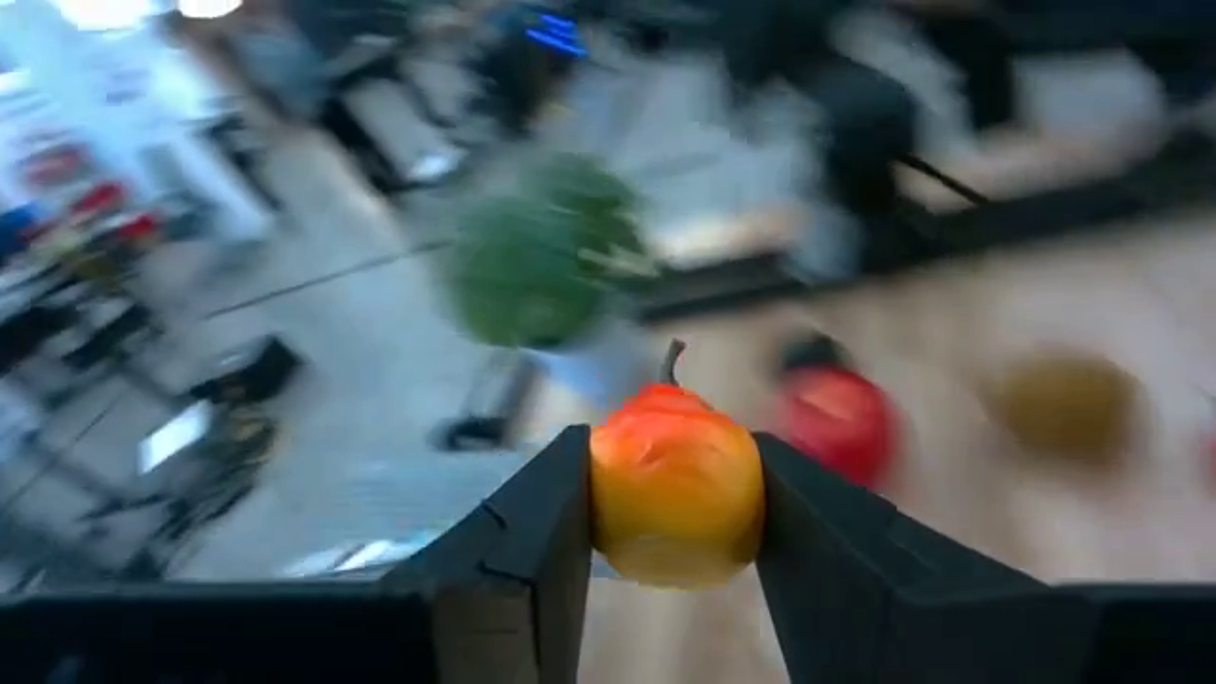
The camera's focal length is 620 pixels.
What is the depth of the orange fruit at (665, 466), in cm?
9.5
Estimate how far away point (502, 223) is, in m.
0.441
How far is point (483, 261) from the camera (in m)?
0.438
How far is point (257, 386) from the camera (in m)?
3.088
